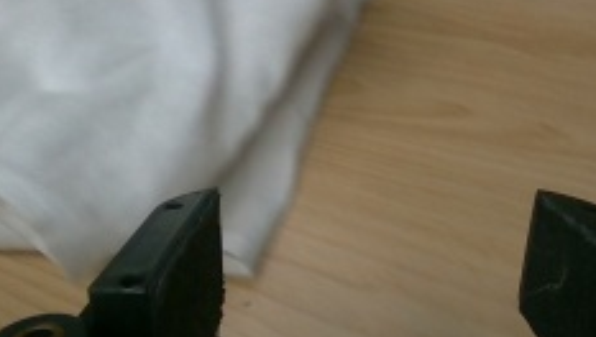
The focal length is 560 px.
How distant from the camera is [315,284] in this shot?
18.7 cm

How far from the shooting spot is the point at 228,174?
0.214m

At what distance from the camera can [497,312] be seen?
0.560ft

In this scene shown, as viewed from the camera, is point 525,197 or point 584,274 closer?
point 584,274

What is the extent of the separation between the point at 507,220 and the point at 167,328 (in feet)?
0.496

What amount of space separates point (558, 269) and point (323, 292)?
0.105 metres

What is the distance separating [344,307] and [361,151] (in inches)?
2.78

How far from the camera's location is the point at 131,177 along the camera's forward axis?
18.5 cm

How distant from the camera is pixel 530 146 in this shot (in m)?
0.216

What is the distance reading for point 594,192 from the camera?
0.646 ft

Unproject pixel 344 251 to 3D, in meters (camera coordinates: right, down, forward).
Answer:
(0.016, 0.029, 0.194)

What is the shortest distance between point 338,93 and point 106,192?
0.116 m

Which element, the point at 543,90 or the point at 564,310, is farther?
the point at 543,90

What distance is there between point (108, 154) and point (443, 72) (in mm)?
151

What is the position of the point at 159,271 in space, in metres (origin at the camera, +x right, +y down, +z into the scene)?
(-0.018, 0.014, 0.074)

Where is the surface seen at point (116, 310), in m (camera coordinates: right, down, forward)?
(-0.023, 0.018, 0.070)

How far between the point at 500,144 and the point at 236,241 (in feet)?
0.362

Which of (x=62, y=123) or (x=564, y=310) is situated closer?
(x=564, y=310)

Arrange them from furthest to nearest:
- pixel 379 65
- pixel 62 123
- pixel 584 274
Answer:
1. pixel 379 65
2. pixel 62 123
3. pixel 584 274

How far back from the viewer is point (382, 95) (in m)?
0.248

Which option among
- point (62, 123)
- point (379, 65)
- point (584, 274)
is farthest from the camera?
point (379, 65)

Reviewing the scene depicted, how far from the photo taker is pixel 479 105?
0.775 ft

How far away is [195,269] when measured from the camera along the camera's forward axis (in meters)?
0.085
